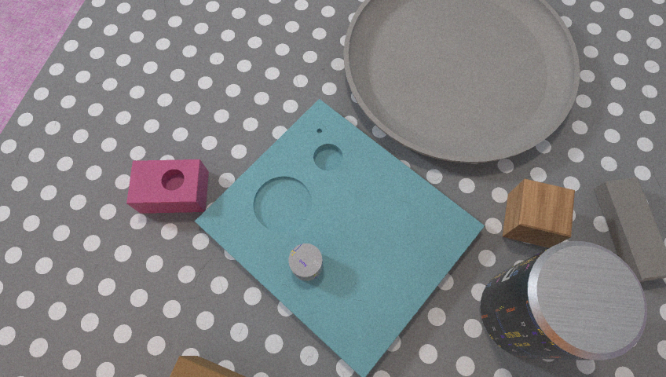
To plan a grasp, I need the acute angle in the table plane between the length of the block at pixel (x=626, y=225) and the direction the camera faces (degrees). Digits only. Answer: 7
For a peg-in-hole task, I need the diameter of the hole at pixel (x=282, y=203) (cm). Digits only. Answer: 5.3
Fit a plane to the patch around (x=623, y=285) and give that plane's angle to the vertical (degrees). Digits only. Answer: 90
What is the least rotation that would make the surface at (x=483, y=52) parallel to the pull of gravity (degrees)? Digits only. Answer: 90
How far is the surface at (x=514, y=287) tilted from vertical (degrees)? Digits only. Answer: 0
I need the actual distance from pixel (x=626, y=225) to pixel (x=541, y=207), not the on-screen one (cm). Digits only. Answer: 8.4
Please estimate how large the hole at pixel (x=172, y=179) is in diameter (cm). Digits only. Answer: 2.0
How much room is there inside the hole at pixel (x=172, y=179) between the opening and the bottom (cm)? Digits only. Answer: 1.2
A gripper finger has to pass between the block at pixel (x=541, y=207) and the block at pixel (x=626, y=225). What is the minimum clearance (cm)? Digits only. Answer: 4.2
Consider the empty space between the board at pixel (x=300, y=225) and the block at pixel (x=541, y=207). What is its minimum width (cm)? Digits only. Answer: 2.0
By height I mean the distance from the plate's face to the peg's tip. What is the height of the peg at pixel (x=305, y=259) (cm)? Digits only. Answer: 2.1
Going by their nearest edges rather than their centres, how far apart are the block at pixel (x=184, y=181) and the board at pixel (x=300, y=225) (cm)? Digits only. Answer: 0.5
